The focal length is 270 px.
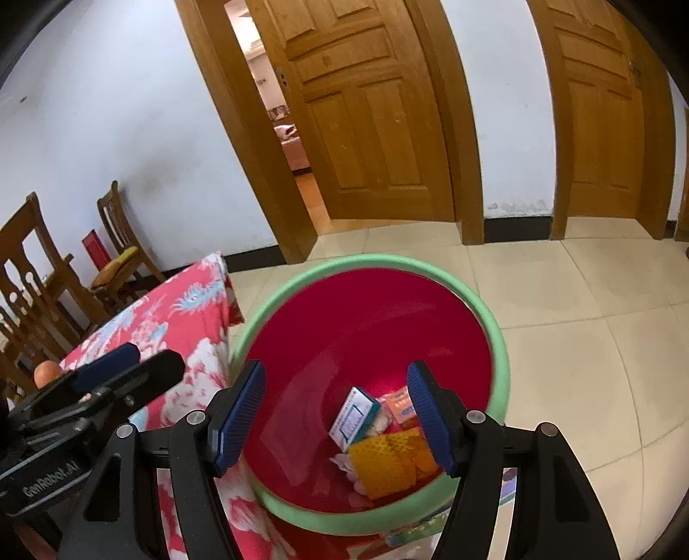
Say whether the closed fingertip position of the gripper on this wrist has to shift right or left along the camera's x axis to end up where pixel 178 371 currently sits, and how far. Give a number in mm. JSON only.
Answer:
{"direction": "left", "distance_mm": 80}

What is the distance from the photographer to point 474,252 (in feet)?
3.371

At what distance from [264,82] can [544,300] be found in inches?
139.27

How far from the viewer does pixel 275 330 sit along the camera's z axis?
28.1cm

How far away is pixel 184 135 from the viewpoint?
95.0 cm

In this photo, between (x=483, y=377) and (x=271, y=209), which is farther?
(x=271, y=209)

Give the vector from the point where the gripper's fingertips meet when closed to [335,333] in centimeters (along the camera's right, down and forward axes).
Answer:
(-0.5, 1.1, 19.1)

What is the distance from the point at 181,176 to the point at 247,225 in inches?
18.56

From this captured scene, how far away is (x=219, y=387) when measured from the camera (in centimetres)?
18.7

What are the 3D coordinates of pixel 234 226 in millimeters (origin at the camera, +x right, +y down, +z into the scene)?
(-549, -362, 1304)

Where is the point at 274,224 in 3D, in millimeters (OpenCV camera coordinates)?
(-308, -344, 1243)

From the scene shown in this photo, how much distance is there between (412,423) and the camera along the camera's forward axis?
34.2 centimetres

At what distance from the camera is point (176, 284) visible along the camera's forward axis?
0.363m

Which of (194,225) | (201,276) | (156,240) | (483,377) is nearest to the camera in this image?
(483,377)

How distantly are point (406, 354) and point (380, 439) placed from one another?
118mm

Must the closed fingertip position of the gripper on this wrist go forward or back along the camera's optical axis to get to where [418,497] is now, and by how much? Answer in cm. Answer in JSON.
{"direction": "back", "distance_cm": 2.8}

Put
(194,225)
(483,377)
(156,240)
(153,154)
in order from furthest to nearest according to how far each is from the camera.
(156,240), (194,225), (153,154), (483,377)

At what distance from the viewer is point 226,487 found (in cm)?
12.1

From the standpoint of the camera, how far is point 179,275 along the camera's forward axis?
1.273 feet

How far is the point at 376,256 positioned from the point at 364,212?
4.247ft

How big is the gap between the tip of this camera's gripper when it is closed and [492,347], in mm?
107

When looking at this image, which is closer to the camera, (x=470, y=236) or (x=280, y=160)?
(x=470, y=236)

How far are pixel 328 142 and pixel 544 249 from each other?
1.197m

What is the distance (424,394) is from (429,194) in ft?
4.248

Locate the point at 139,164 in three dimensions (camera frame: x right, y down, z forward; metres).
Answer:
(-1.155, -0.757, 1.086)

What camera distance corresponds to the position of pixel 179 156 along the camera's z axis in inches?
40.89

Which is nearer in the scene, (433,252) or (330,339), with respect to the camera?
(330,339)
